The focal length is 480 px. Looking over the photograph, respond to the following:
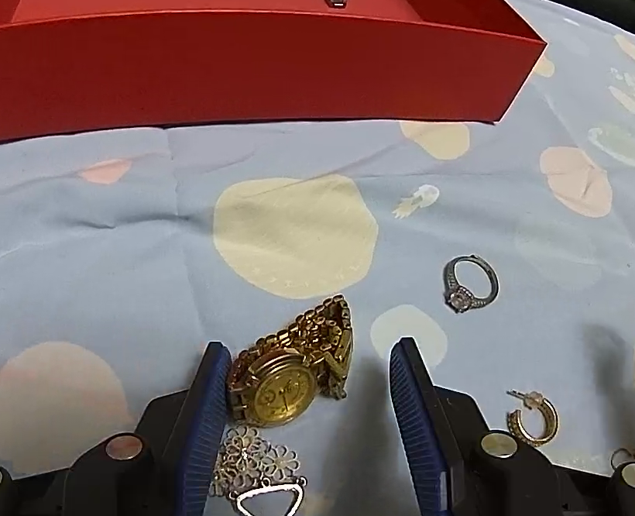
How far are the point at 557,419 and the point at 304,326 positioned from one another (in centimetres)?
9.0

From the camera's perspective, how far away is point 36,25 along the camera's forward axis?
0.113 m

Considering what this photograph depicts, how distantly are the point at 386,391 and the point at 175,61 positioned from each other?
0.122 metres

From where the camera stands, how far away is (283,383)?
117 mm

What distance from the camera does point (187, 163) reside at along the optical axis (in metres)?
0.158

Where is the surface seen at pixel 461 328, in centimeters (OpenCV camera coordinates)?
(4.6, 2.3, 14.9)

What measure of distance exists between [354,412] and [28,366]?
0.091 metres

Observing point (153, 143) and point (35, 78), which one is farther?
point (153, 143)

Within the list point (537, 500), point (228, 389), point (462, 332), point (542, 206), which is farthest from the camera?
point (542, 206)

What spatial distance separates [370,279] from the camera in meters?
0.152

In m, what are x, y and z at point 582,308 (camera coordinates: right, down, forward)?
(0.103, 0.021, 0.166)

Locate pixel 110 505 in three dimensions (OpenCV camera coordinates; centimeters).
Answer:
(-3.2, 3.9, 6.3)

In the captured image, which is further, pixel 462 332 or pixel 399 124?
pixel 399 124

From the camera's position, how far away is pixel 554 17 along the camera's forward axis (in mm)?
330

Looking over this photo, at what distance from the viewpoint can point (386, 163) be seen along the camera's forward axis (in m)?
0.182

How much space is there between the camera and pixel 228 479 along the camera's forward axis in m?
0.109

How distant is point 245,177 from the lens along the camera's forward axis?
0.159m

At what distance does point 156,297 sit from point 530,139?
0.620 ft

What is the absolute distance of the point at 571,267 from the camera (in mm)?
176

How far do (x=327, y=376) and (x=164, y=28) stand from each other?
0.113 m

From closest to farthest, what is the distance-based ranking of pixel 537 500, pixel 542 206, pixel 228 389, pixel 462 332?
pixel 537 500 < pixel 228 389 < pixel 462 332 < pixel 542 206

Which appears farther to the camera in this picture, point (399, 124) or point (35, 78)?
point (399, 124)

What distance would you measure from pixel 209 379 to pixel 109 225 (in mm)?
66
